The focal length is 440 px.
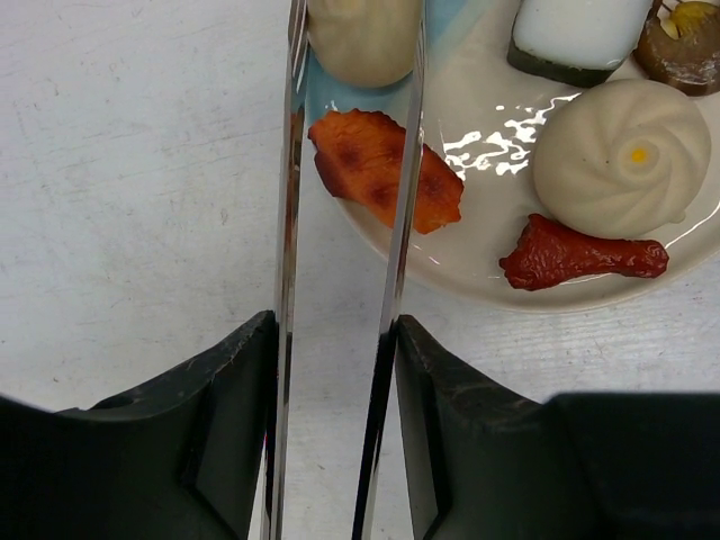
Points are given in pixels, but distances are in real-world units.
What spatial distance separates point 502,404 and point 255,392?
0.067 metres

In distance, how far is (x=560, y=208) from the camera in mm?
173

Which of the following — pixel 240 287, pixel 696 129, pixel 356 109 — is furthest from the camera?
pixel 240 287

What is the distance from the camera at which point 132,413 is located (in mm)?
66

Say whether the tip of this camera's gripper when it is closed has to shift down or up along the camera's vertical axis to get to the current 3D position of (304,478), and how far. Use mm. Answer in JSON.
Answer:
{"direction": "down", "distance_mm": 103}

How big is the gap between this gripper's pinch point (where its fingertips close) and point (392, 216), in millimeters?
66

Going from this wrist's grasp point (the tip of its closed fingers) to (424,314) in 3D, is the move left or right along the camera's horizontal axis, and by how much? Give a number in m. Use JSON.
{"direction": "right", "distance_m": 0.042}

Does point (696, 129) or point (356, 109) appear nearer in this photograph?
point (696, 129)

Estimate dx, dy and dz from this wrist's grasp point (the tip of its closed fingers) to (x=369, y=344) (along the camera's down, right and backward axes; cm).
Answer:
(2.0, 1.5, -8.4)

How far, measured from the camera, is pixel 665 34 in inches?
6.61

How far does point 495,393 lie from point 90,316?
0.897ft

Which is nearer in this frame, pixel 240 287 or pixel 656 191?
pixel 656 191

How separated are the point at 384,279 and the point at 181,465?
164mm

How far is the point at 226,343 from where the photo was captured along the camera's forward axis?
0.112m

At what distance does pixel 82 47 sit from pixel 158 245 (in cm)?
11.9

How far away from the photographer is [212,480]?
83 mm

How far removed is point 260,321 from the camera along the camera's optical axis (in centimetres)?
13.2

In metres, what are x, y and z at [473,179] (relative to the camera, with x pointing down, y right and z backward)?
(-0.043, 0.055, -0.201)

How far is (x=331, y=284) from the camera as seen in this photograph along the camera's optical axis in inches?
9.18

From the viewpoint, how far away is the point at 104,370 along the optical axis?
11.05 inches

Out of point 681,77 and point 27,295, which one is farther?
point 27,295

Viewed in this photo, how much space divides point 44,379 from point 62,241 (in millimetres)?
98

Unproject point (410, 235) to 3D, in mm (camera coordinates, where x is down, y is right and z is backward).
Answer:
(-18, 27, -206)

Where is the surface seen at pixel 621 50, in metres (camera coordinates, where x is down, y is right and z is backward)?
(-0.079, 0.096, -0.155)

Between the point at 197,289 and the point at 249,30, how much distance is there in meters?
0.141

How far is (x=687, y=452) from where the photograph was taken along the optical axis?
0.101 feet

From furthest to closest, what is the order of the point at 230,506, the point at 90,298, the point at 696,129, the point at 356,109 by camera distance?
the point at 90,298 → the point at 356,109 → the point at 696,129 → the point at 230,506
